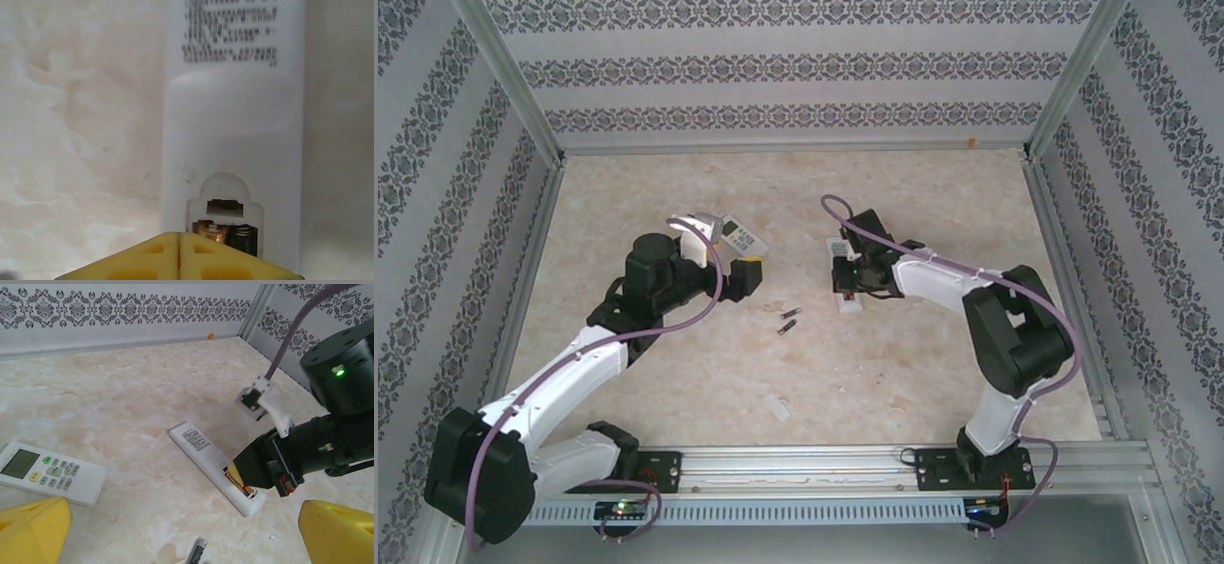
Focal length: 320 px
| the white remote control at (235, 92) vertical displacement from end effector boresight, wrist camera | 3.7cm up |
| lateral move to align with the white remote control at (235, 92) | 1.8cm to the right |
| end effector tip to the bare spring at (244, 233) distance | 2.3cm |
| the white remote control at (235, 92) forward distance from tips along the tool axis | 3.0cm |
